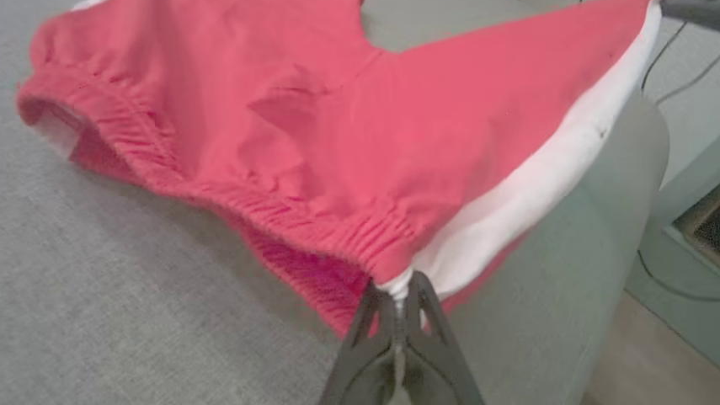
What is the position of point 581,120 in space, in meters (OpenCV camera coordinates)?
(0.098, -0.036, 0.177)

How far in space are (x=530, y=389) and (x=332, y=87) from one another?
225 mm

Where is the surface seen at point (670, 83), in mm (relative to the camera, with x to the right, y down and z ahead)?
(667, -259, 844)

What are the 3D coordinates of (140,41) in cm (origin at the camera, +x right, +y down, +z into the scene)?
(-10.4, -7.6, 21.1)

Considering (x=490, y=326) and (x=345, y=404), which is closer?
(x=345, y=404)

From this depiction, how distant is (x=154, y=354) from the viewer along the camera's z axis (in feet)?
0.521

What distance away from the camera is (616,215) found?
353mm

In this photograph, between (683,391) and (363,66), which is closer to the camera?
(363,66)

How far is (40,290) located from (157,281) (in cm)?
4.0

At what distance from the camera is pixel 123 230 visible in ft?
0.619

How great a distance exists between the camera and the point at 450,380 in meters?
0.069

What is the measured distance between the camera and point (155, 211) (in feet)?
0.655

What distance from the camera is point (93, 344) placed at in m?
0.155

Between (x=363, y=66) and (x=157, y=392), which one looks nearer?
(x=157, y=392)

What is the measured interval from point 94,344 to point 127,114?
0.293ft

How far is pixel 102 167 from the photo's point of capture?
20.3 centimetres

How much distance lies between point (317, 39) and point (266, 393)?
0.260 metres

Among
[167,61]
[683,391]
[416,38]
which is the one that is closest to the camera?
[167,61]

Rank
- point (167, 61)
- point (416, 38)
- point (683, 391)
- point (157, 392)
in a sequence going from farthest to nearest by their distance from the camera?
point (683, 391) → point (416, 38) → point (167, 61) → point (157, 392)

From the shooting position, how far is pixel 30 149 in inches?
8.03

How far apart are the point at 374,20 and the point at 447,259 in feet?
1.168

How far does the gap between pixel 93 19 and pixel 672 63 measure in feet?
3.334

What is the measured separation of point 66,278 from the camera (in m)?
0.168
